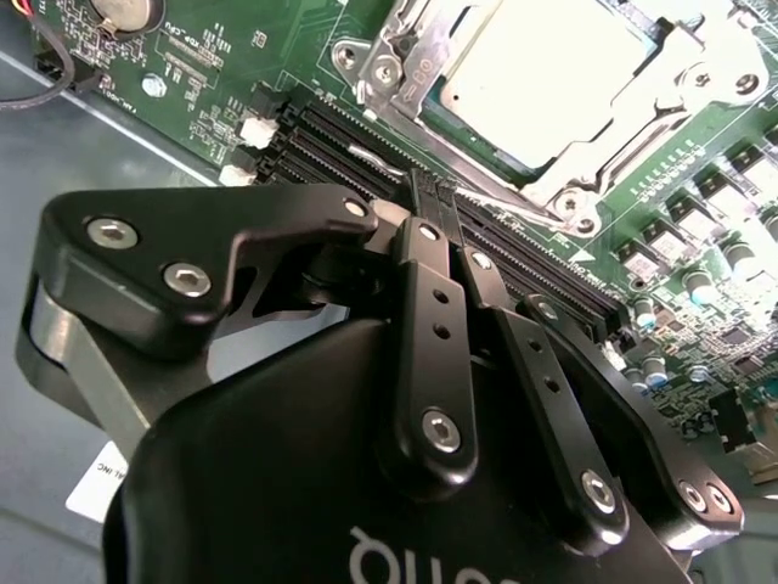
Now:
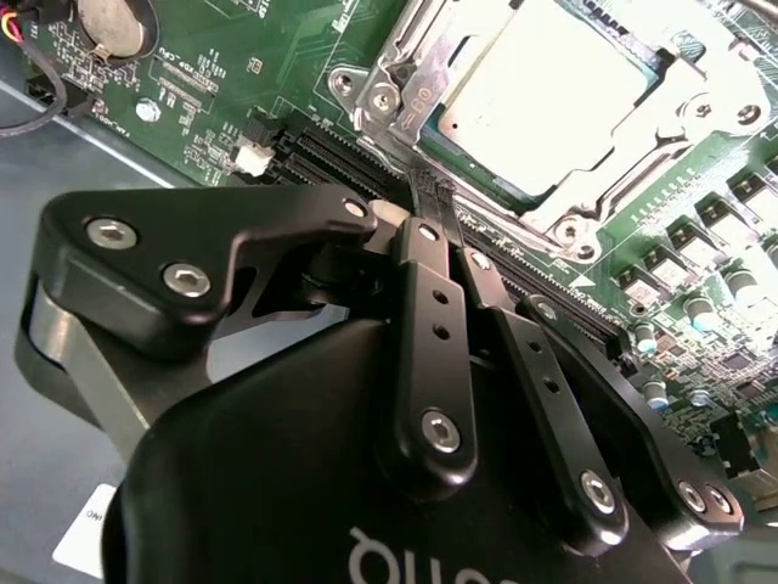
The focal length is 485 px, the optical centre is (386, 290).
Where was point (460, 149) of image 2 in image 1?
[461, 121]
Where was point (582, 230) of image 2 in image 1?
[582, 203]
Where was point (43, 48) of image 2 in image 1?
[51, 22]
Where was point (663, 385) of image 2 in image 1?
[662, 360]
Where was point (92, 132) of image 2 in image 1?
[100, 107]
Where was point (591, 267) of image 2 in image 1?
[591, 241]
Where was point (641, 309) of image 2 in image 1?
[640, 284]
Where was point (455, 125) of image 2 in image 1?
[456, 97]
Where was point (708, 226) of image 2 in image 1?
[706, 198]
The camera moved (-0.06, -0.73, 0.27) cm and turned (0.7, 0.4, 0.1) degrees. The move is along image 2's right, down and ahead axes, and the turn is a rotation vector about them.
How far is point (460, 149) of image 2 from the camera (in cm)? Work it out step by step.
In image 1: (461, 121)
Lens distortion: small
With the camera's turn undone = (461, 121) rotated by (-0.7, -0.4, -0.1) degrees = (457, 128)
Disparity in y = 128 - 149 = -21 px
Pixels from centre = 128 - 290 = -162 px
Depth = (focal length × move down - pixels from centre × move ahead) / disparity = (485 × (-0.73) - (-162) × 0.27) / (-21) = (-354.05 - (-43.74)) / (-21) = -310.31 / (-21) = 14.8 cm
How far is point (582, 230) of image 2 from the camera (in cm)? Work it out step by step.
In image 1: (582, 203)
Lens distortion: small
With the camera's turn undone = (582, 203) rotated by (-0.7, -0.4, -0.1) degrees = (578, 209)
Disparity in y = 209 - 230 = -21 px
Pixels from centre = 209 - 290 = -81 px
Depth = (focal length × move down - pixels from centre × move ahead) / disparity = (485 × (-0.73) - (-81) × 0.27) / (-21) = (-354.05 - (-21.87)) / (-21) = -332.18 / (-21) = 15.8 cm
